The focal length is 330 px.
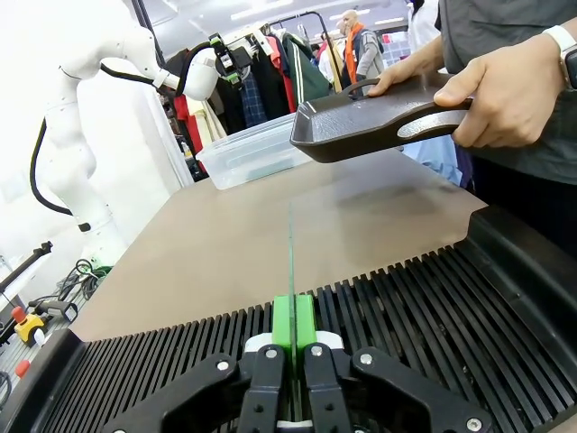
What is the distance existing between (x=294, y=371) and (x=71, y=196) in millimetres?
915

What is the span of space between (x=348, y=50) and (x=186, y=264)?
326.5 centimetres

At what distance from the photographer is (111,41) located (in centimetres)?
70.6

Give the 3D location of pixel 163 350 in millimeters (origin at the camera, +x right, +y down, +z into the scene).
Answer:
(-110, 111, 256)

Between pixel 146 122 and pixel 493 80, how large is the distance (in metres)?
2.006

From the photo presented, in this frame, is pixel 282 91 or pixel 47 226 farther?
pixel 47 226

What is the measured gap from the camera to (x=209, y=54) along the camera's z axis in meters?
0.813

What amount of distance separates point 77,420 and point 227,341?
0.153 metres

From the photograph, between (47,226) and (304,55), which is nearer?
(304,55)

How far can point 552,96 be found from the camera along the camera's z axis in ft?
0.691

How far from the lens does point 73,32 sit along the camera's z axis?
146.6 centimetres

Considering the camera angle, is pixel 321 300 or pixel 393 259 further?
pixel 393 259

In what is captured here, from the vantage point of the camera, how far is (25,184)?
1818 millimetres

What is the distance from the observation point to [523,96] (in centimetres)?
21.3

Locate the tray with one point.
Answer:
(374, 113)

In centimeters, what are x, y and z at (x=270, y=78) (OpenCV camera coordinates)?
(-10.9, -82.8, 173.8)

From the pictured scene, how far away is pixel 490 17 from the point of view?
29.6 centimetres

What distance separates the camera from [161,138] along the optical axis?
6.574ft

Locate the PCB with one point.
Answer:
[290, 262]
